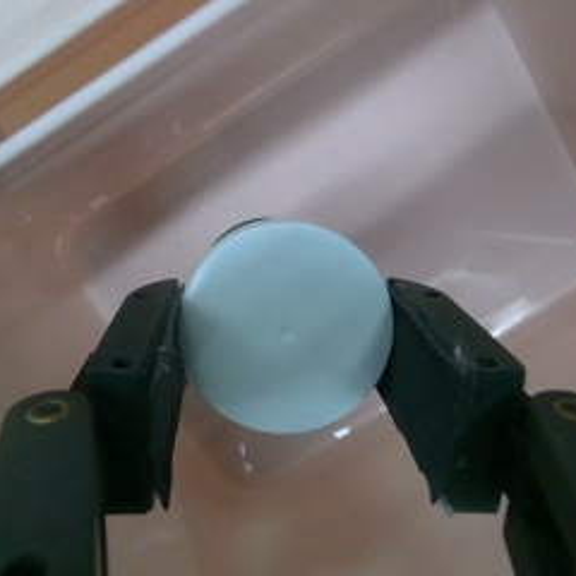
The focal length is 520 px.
Prompt: Grasp planning: width of the pale blue cap in millimetres? Roughly is fine.
Response: 39 mm.

